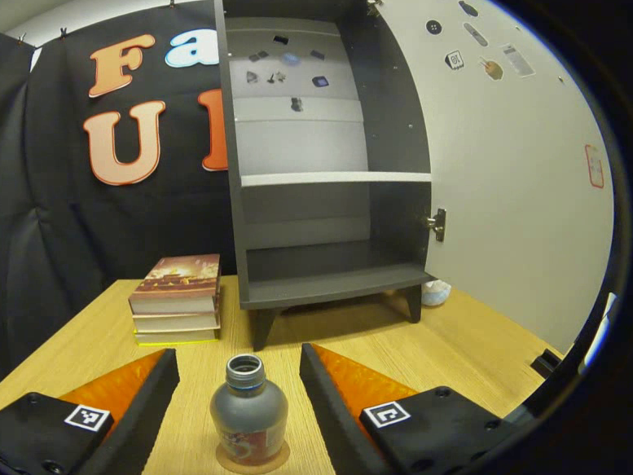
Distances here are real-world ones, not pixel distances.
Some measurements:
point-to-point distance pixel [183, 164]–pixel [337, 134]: 49.7 cm.
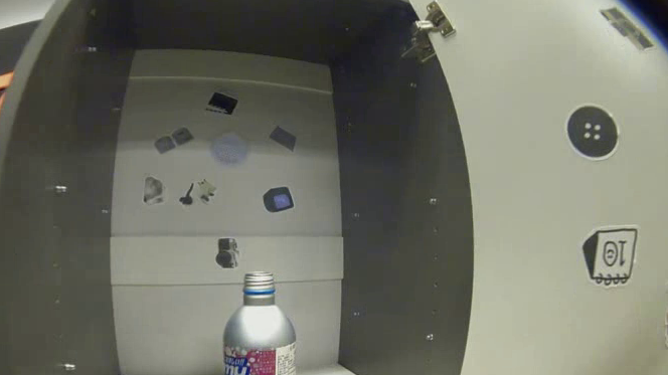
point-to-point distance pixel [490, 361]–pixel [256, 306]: 21.9 cm.
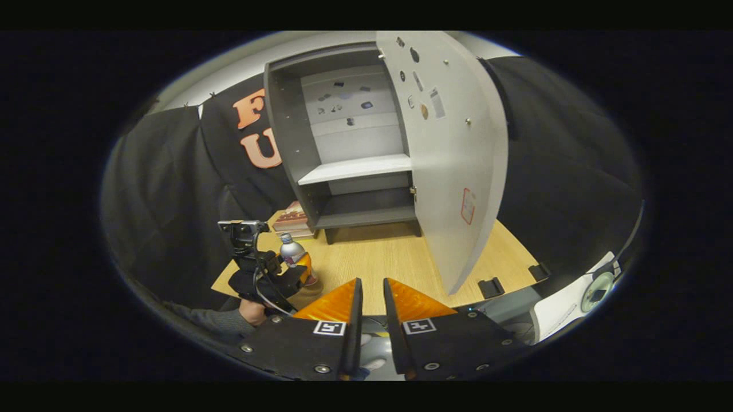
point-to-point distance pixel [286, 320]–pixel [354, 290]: 6.5 cm.
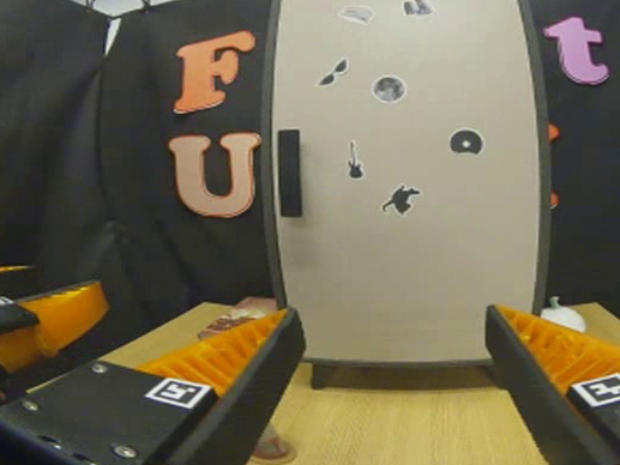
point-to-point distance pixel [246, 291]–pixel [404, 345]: 66.9 cm.
